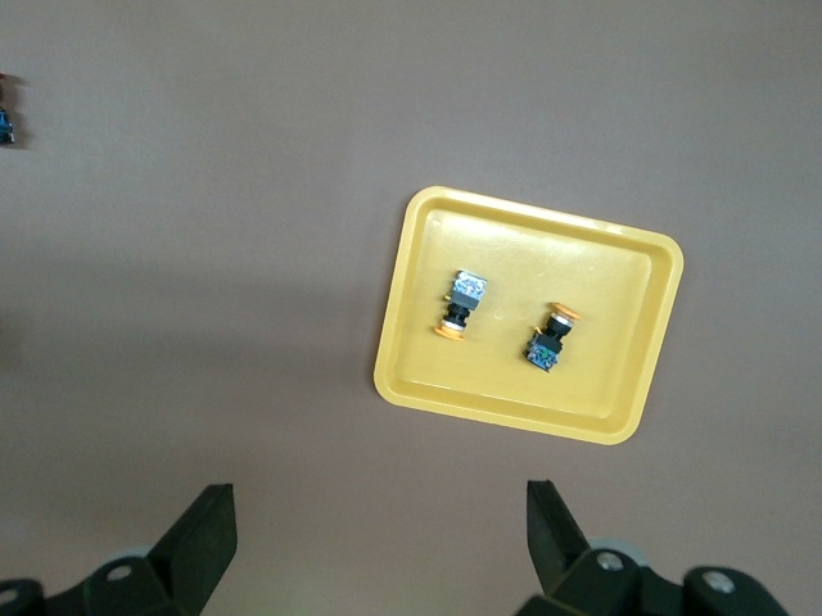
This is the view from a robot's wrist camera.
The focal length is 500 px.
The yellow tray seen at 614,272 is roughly 330 mm across.
